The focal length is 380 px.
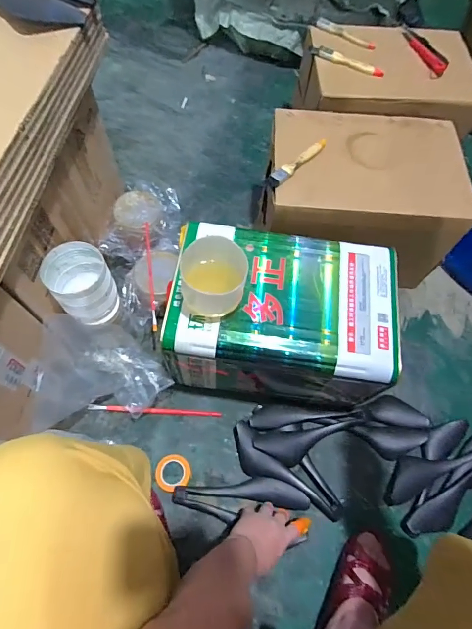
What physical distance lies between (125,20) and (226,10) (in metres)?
0.357

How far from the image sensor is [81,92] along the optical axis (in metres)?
0.592

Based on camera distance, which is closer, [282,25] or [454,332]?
[454,332]

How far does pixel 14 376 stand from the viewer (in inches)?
21.88

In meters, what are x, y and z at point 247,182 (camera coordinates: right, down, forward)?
(0.029, -0.333, 0.960)

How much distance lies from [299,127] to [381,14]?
1.864 ft

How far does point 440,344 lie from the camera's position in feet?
2.715

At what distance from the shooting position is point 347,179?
0.689 meters

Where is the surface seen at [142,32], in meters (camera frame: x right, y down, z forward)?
(-0.294, -0.883, 1.193)

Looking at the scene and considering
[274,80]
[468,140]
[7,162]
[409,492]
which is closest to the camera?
[7,162]

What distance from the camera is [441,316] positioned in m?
0.859

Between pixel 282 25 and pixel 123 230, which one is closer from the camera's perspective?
pixel 123 230

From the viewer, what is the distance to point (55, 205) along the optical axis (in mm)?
598

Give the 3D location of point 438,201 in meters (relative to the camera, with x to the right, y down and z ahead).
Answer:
(0.350, -0.196, 0.658)

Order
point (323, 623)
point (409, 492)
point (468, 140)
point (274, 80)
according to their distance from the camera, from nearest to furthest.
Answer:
1. point (323, 623)
2. point (409, 492)
3. point (468, 140)
4. point (274, 80)

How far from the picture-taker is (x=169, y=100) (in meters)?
1.067

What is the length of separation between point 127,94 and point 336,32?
552mm

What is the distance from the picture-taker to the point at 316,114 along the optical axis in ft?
2.393

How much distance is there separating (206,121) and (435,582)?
3.624 ft

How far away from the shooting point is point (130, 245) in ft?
2.656

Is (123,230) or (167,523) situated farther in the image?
(123,230)

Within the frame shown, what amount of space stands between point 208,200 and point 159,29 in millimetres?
693

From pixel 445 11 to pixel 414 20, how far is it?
48.7 cm
